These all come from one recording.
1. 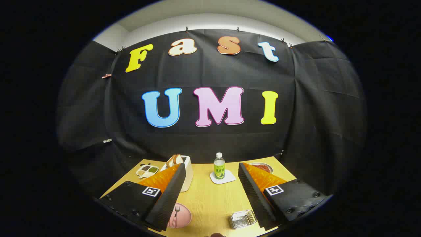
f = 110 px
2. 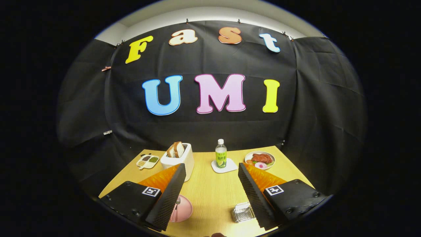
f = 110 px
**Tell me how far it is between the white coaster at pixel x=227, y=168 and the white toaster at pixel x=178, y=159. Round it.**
Approximately 29 centimetres.

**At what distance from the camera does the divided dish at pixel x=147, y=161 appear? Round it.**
It's about 62 centimetres away.

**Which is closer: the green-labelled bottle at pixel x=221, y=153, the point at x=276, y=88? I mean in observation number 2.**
The green-labelled bottle at pixel x=221, y=153 is the nearer one.

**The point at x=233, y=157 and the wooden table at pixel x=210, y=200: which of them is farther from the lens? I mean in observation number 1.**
Probably the point at x=233, y=157.

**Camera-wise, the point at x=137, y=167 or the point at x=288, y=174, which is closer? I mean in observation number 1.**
The nearer one is the point at x=288, y=174.

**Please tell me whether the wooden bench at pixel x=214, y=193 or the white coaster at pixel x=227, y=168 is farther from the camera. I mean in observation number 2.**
The white coaster, by depth.

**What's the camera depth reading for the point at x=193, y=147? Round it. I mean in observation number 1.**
Roughly 80 centimetres from the viewpoint.

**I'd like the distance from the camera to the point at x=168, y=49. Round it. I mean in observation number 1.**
About 66 centimetres.

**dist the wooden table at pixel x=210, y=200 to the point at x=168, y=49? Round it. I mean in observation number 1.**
roughly 125 centimetres

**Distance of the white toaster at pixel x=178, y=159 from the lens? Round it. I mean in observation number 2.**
Somewhere near 45 centimetres.

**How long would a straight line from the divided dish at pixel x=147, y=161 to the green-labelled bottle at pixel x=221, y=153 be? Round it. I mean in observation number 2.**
Roughly 53 centimetres.

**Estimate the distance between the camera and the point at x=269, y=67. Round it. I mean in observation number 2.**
Its depth is about 68 centimetres.

